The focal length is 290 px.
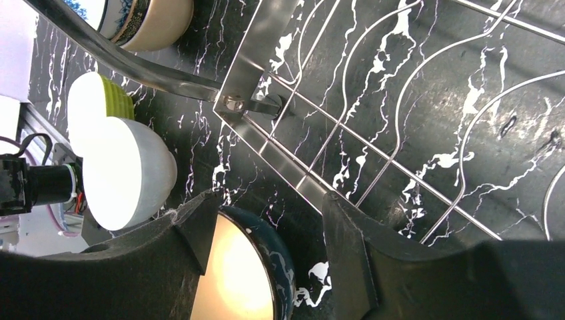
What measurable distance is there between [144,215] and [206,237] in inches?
7.89

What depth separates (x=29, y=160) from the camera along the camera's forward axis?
597 millimetres

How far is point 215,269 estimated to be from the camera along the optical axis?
10.34 inches

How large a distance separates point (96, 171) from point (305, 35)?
0.845 ft

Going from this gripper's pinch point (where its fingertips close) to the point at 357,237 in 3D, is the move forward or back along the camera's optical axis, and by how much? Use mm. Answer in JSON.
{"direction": "back", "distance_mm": 65}

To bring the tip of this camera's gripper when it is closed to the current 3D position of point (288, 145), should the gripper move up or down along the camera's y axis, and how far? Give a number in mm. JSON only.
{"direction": "up", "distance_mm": 33}

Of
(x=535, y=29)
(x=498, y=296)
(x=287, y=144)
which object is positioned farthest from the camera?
(x=287, y=144)

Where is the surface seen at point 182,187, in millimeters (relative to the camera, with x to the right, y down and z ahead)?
(-115, 28, 332)

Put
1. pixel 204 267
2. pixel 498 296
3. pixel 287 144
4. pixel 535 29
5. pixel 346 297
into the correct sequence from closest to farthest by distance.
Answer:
pixel 498 296 → pixel 346 297 → pixel 204 267 → pixel 535 29 → pixel 287 144

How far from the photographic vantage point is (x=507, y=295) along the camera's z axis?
32 mm

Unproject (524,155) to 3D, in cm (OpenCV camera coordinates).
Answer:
(13.8, -0.4, 16.3)

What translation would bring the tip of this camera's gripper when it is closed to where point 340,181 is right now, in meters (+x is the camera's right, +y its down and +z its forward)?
(0.053, -0.004, 0.077)

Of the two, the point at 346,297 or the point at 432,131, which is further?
the point at 432,131

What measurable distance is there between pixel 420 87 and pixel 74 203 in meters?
0.537

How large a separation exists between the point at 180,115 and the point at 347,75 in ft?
0.659

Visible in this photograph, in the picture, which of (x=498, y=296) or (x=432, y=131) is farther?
(x=432, y=131)

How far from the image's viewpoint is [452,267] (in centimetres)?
4.1

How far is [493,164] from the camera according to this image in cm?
17.2

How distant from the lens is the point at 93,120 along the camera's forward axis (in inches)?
13.80

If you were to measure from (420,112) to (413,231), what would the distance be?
81mm

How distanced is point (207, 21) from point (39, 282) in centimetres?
31.2

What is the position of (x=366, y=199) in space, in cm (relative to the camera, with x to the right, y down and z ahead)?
(6.2, 2.7, 21.5)

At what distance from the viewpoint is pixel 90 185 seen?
320mm

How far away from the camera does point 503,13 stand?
0.548 ft

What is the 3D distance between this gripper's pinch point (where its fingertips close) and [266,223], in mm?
75

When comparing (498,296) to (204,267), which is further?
(204,267)

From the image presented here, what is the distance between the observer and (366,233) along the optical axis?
0.288ft
